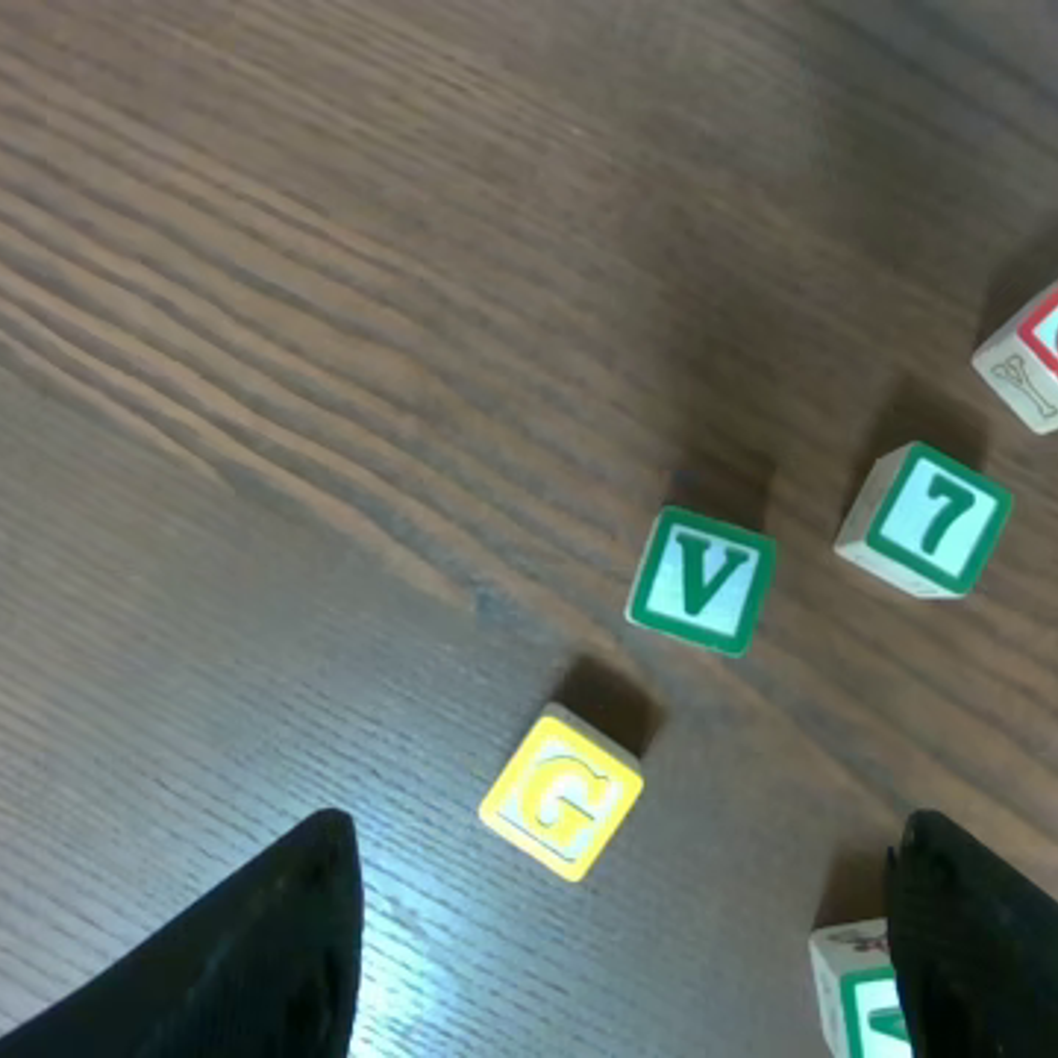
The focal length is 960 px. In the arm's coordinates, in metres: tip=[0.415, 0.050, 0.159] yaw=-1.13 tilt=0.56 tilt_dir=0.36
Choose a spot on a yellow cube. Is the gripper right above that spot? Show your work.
Yellow cube: pixel (568, 789)
Where the gripper would land: (583, 728)
Gap right in the image ≈ -0.003 m
Gap up in the image ≈ -0.014 m
Image right, in the arm's axes = (cos(yaw), sin(yaw)) = (cos(-1.13), sin(-1.13)) = (0.427, -0.904)
Image up, in the arm's axes = (-sin(yaw), cos(yaw)) = (0.904, 0.427)
Move = gap right × image right + gap up × image up = -0.003 × (0.427, -0.904) + (-0.014) × (0.904, 0.427) = (-0.014, -0.003) m
Goal = tip + move = (0.415, 0.050) + (-0.014, -0.003) = (0.401, 0.047) m
Length of the move = √((-0.014)² + (-0.003)²) = 0.014 m
Lined up (within 0.02 m)? 0.014 < 0.02, so yes
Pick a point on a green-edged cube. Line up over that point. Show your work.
Green-edged cube: pixel (706, 571)
Where the gripper would land: (583, 728)
Gap right in the image ≈ 0.029 m
Gap up in the image ≈ 0.038 m
Image right, in the arm's axes = (cos(yaw), sin(yaw)) = (cos(-1.13), sin(-1.13)) = (0.427, -0.904)
Image up, in the arm's axes = (-sin(yaw), cos(yaw)) = (0.904, 0.427)
Move = gap right × image right + gap up × image up = 0.029 × (0.427, -0.904) + 0.038 × (0.904, 0.427) = (0.047, -0.010) m
Goal = tip + move = (0.415, 0.050) + (0.047, -0.010) = (0.462, 0.040) m
Length of the move = √(0.047² + (-0.010)²) = 0.048 m
Lined up before moving (within 0.02 m)? 0.048 ≥ 0.02, so no
